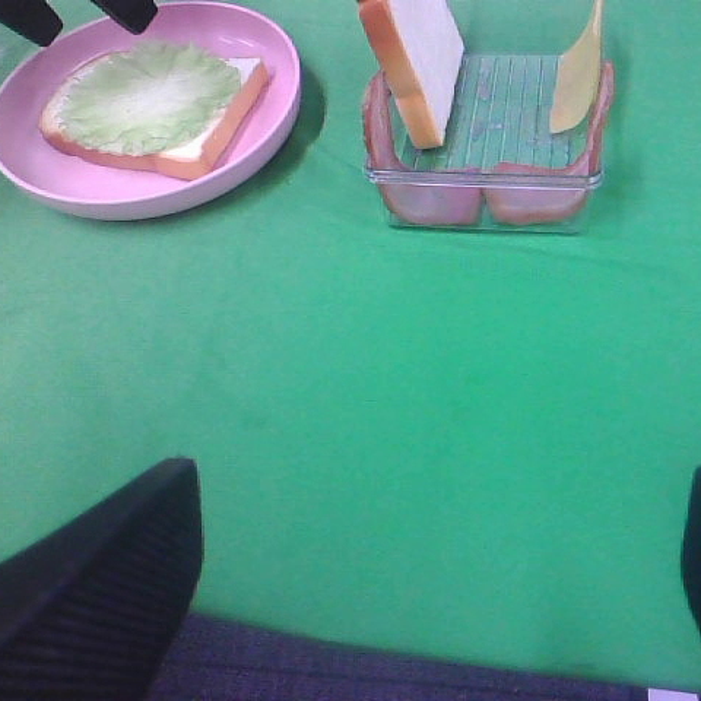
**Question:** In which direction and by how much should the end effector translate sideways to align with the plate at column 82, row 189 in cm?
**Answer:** 22.6 left

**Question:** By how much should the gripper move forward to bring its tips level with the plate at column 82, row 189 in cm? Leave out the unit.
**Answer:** 37.6

